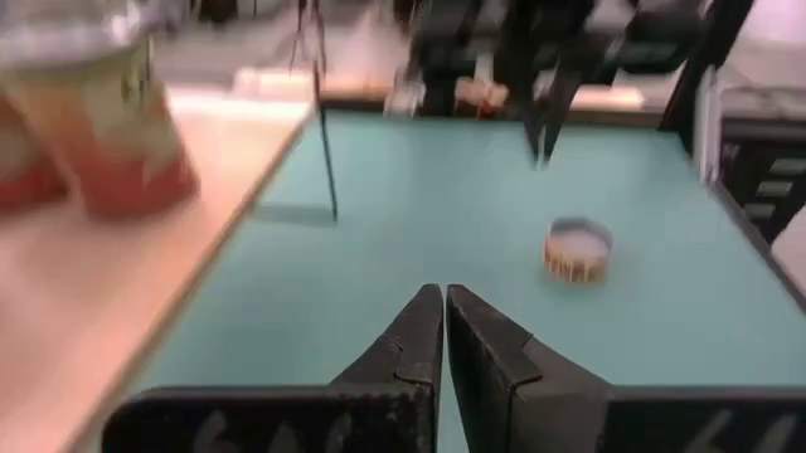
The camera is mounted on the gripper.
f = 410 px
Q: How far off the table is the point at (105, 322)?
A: about 147 mm
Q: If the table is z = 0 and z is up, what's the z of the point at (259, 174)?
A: about 145 mm
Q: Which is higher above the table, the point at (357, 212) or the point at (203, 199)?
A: the point at (203, 199)
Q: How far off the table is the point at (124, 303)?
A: about 147 mm
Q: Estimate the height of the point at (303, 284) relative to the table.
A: about 0 mm
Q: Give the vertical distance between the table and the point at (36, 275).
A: about 147 mm
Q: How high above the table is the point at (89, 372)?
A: about 148 mm
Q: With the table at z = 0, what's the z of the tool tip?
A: about 217 mm
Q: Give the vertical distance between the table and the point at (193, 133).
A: about 145 mm
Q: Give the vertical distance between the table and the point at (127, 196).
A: about 166 mm
